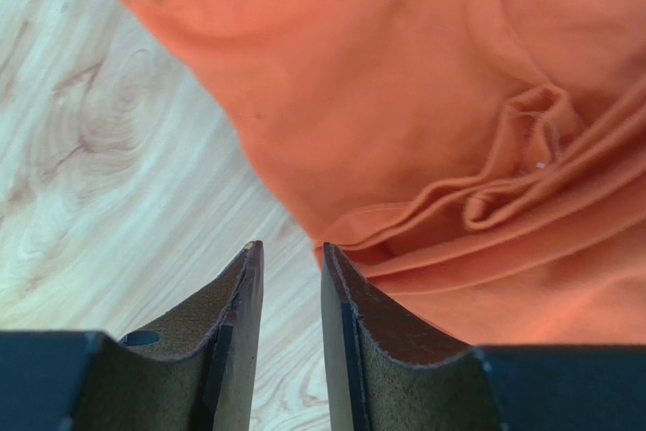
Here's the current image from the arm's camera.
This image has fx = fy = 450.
How far sideways must you move the gripper to be aligned with the cloth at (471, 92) in mm? Answer in a sentence.
Answer: Taken left-right from the claw, the cloth is located 69 millimeters to the right.
Suppose you drive the end effector forward by 30 millimeters. Would you still come up short of the cloth? (Y/N)
Answer: Y.
